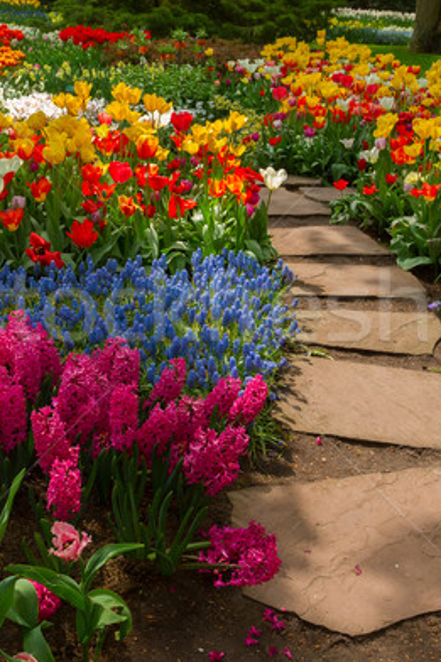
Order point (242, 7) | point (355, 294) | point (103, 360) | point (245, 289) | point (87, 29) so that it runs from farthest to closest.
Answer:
point (242, 7)
point (87, 29)
point (355, 294)
point (245, 289)
point (103, 360)

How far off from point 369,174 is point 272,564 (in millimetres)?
3789

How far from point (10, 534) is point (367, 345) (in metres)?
1.97

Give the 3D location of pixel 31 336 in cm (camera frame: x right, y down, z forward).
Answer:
(-55, 2, 215)

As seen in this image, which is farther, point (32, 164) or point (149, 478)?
point (32, 164)

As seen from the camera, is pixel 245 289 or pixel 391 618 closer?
pixel 391 618

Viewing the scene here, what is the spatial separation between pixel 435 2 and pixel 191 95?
206 inches

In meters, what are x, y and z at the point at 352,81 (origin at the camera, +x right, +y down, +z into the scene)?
(1.09, -2.07, 6.19)

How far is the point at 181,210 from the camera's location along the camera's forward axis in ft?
12.3

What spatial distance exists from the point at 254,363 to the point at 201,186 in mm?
1682

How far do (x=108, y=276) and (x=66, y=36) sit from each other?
23.3 ft

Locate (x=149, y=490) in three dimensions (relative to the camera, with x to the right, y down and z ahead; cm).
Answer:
(-22, 50, 235)

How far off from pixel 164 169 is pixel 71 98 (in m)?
0.98

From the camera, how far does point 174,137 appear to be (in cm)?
420

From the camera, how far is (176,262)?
12.4 feet

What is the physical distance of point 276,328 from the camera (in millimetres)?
3265

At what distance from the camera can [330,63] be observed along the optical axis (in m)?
7.62

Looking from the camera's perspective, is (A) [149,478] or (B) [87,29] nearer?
(A) [149,478]

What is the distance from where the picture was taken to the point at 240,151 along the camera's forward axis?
13.0 feet

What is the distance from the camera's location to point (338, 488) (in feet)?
8.27

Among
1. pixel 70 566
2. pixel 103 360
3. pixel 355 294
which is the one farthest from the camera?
pixel 355 294

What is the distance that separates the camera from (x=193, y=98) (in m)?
7.50

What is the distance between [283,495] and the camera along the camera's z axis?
8.09 feet
